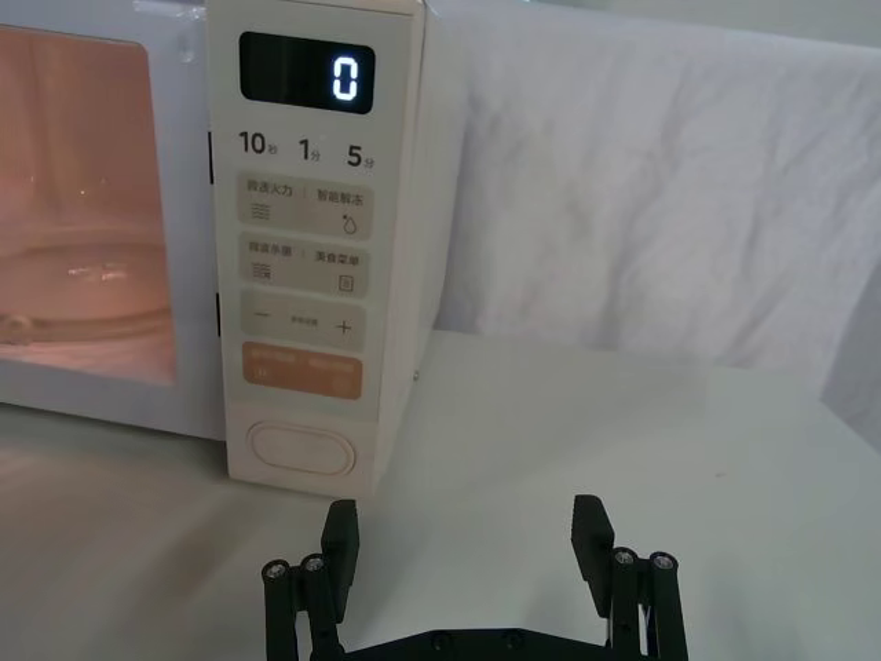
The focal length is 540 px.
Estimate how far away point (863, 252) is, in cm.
54.6
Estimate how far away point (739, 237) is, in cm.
55.2
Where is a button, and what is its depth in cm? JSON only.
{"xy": [273, 316], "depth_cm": 24.7}
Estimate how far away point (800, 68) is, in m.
0.491
